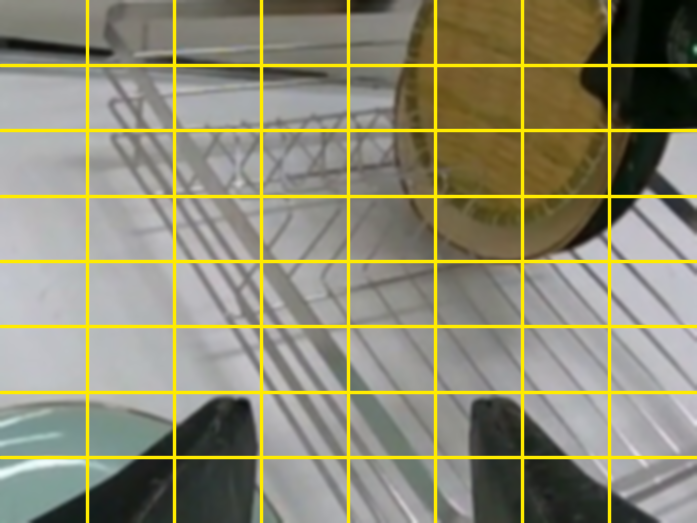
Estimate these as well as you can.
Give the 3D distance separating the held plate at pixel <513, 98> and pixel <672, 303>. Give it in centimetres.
Around 23.0 cm.
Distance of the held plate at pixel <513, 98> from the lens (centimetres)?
Its depth is about 62.7 cm.
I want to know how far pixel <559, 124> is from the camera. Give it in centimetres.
60.2 cm or so.
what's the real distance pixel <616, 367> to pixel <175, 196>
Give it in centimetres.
The distance is about 31.8 cm.
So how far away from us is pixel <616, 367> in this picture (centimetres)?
Depth: 67.3 cm.
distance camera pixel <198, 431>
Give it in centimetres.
12.7 cm from the camera.
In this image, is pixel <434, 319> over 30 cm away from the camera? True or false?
true
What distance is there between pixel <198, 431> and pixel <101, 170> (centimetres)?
They're about 56.4 cm apart.
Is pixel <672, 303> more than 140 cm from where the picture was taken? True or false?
false
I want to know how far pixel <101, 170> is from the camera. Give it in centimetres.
Depth: 66.6 cm.
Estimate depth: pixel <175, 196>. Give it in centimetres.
It's 67.0 cm away.
